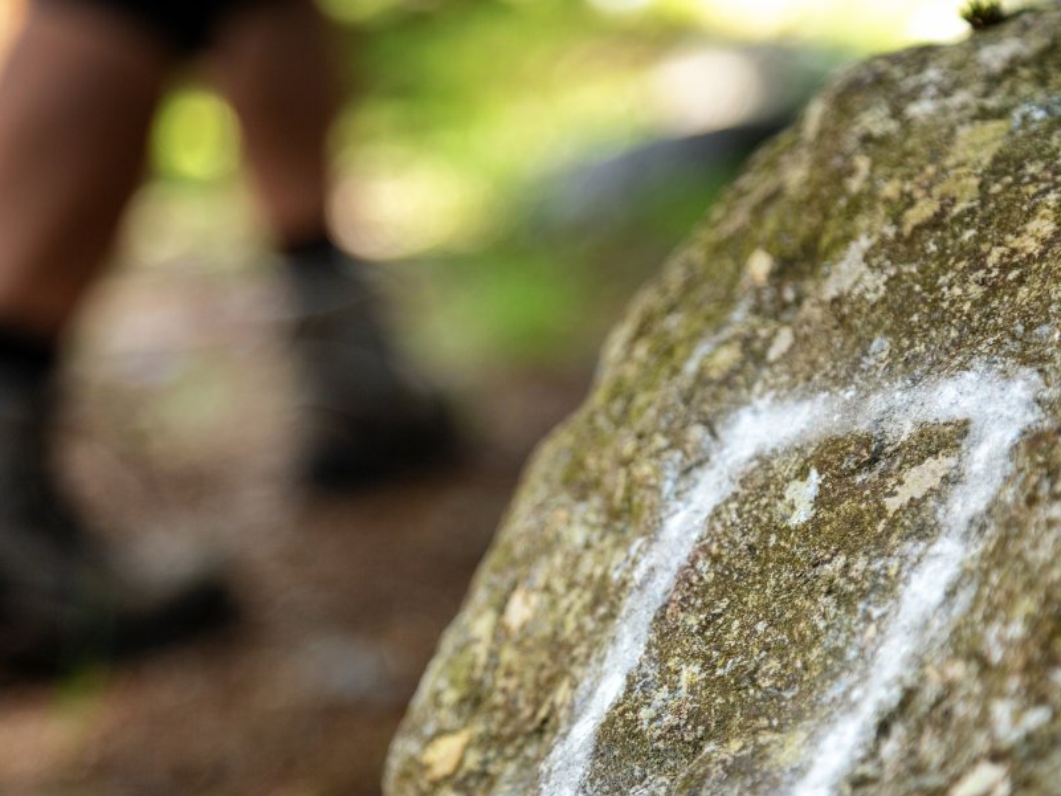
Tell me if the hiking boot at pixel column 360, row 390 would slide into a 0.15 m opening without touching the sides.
yes
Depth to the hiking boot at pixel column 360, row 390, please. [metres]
The distance from the camera to the hiking boot at pixel column 360, row 390 is 1.46 m.
